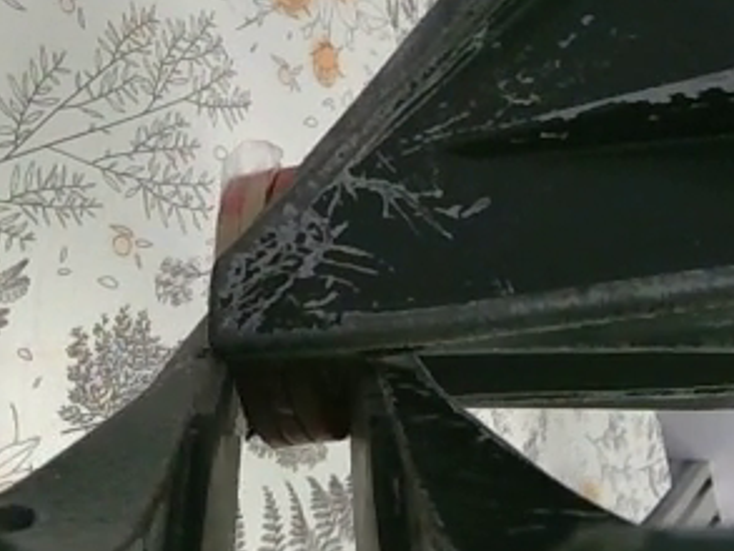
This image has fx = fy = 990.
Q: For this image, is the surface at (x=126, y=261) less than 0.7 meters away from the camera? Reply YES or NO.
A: YES
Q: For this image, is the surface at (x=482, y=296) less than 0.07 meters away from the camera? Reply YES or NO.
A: NO
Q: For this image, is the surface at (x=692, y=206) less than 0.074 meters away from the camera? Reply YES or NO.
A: NO
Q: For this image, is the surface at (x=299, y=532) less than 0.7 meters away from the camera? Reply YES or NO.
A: YES
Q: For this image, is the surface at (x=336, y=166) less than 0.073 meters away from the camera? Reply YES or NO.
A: NO
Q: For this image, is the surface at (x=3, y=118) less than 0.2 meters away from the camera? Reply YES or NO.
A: NO
